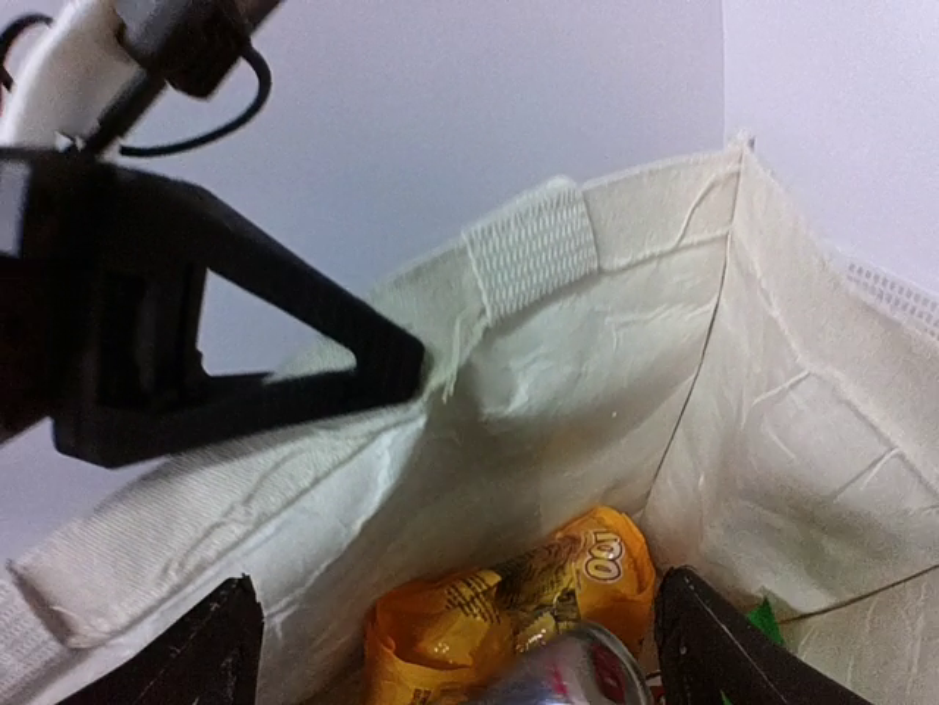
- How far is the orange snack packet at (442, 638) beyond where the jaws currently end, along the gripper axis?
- Roughly 5.1 centimetres ahead of the tips.
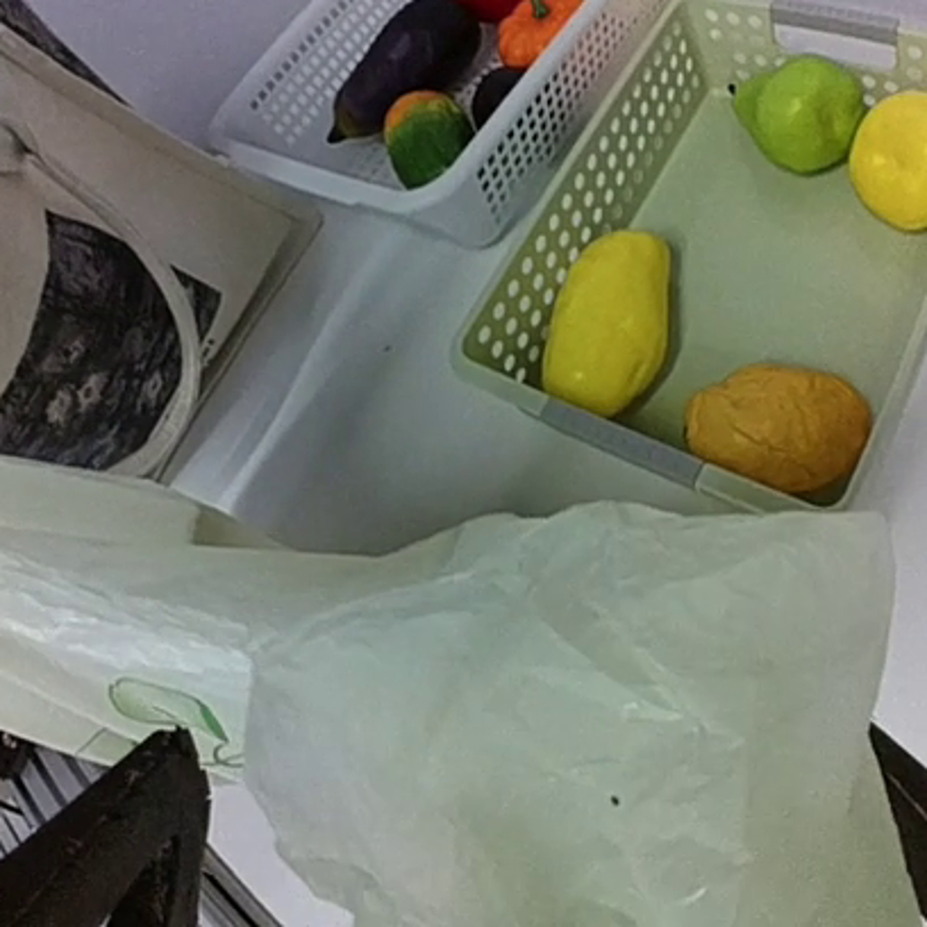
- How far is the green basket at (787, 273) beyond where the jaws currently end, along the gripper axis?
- Roughly 34.8 centimetres ahead of the tips.
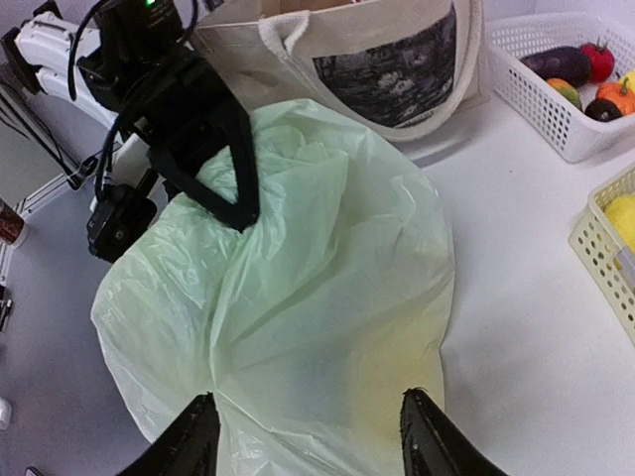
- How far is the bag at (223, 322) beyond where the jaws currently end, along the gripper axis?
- Roughly 7.0 centimetres ahead of the tips.
